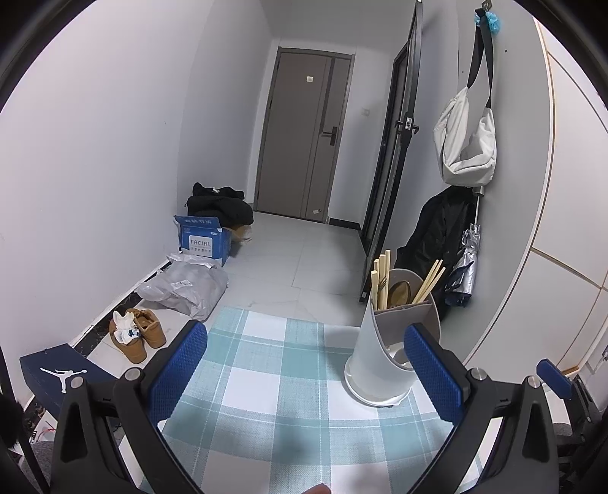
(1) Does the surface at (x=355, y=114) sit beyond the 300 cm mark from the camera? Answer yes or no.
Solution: no
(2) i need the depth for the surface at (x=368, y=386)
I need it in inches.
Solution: 11 in.
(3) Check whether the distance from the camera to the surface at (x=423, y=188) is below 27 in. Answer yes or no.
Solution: no
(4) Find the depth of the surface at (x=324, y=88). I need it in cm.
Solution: Around 200 cm.
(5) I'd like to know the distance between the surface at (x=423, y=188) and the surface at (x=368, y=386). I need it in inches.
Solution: It's about 38 in.
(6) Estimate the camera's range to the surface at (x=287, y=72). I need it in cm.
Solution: I'd say 195 cm.
